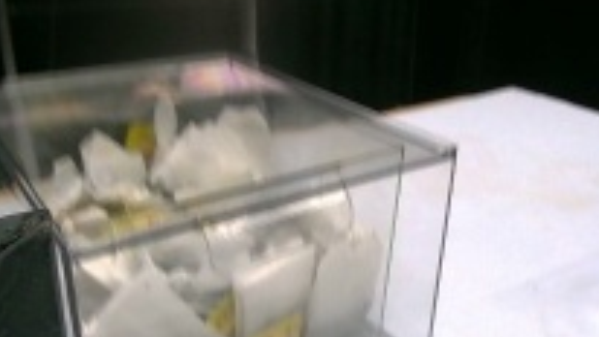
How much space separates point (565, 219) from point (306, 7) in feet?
5.280

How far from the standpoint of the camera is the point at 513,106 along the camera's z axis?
27.58 inches

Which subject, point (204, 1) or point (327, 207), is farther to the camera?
point (204, 1)

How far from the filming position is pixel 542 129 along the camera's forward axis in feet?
2.073

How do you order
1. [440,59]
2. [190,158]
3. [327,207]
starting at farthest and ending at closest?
[440,59]
[190,158]
[327,207]

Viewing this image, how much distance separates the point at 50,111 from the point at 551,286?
0.975ft

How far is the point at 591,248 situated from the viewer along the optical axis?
1.340 feet

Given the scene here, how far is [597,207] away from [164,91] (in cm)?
32.3

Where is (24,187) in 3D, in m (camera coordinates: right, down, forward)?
(-0.093, 0.007, 0.215)

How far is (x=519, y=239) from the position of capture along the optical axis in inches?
16.45

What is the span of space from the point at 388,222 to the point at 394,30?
66.92 inches

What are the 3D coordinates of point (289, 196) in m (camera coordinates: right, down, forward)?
(-0.003, 0.009, 0.208)

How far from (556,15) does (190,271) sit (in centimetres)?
138.0

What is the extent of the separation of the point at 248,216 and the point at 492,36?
4.926 ft

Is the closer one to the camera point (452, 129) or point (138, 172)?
point (138, 172)

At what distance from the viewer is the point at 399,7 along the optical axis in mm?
1848

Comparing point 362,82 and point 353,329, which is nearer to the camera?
point 353,329

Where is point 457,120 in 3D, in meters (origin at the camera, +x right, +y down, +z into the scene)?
(0.164, -0.049, 0.653)

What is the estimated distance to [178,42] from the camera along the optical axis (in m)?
2.005

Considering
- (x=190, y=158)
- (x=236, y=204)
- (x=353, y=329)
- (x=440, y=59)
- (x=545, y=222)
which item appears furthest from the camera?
(x=440, y=59)

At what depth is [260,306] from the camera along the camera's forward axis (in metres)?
0.225

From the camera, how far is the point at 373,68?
1.929m

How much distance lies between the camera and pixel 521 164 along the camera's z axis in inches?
21.37
